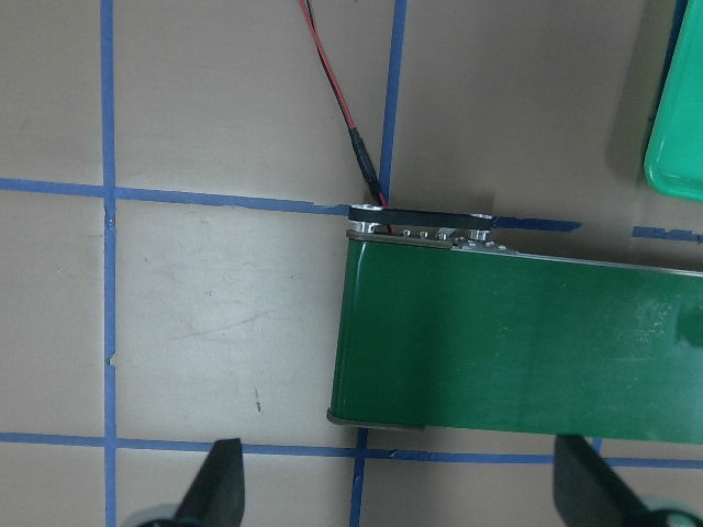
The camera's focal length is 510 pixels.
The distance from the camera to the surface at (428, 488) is 515mm.
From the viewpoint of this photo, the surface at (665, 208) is 474mm away.
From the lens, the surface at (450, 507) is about 521mm away.
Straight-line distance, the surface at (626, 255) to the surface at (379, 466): 313mm.
